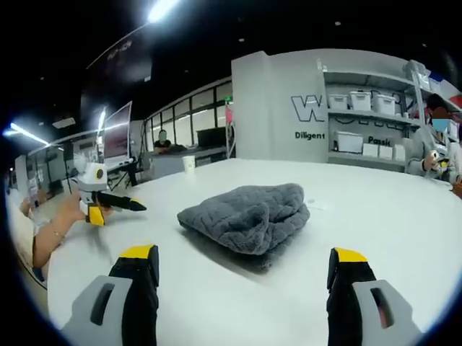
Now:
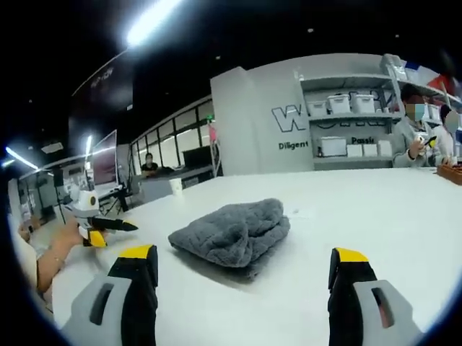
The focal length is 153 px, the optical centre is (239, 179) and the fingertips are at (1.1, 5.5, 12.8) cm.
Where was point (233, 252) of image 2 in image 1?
[252, 237]
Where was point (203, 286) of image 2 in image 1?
[212, 273]
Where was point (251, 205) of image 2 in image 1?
[269, 189]
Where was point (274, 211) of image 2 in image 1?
[295, 197]
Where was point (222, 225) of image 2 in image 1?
[238, 207]
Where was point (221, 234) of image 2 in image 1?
[239, 216]
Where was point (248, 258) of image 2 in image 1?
[267, 245]
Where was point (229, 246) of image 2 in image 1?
[247, 231]
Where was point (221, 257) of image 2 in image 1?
[236, 242]
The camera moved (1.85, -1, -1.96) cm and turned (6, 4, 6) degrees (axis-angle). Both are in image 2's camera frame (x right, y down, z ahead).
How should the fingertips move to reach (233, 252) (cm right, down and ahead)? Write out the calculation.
In image 1: (252, 237)
Lens distortion: small
Without the rotation = (252, 237) rotated by (-6, -4, -6) degrees = (249, 255)
Disparity in x = 249 - 233 = 16 px
Pixels from centre = 249 - 239 = 10 px
Depth = (focal length * move right - pixels from centre * move ahead) / disparity = (153 * 1.85 - 10 * (-1.96)) / 16 = (283.05 - (-19.6)) / 16 = 302.65 / 16 = 18.9 cm
Right of the camera ≈ -0.7 cm
Down from the camera ≈ 9.9 cm
From the fingertips = (right, down, depth) - fingertips = (-0.7, 9.9, 18.9) - (1.1, 5.5, 12.8) = (-1.8, 4.4, 6.1) cm
Between the fingers? no
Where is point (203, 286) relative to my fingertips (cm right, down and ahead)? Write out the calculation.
In image 1: (212, 273)
Lens distortion: too large to triangulate
Estimated depth ≈ 18.1 cm
Right of the camera ≈ -5.3 cm
Down from the camera ≈ 15.9 cm
From the fingertips = (right, down, depth) - fingertips = (-5.3, 15.9, 18.1) - (1.1, 5.5, 12.8) = (-6.4, 10.4, 5.3) cm
Between the fingers? no
